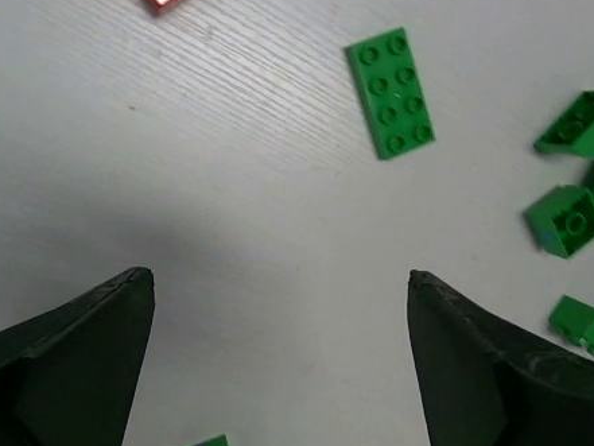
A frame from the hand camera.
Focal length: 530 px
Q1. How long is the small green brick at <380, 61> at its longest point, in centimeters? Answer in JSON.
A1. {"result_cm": 6.3}

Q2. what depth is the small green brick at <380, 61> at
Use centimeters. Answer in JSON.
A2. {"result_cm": 27.4}

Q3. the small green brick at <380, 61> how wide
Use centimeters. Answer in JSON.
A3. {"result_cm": 3.3}

